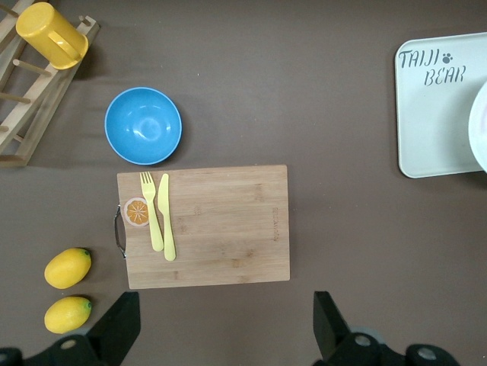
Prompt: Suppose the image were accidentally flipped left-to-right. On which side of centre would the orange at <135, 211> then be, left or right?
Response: right

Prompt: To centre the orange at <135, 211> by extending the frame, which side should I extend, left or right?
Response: left

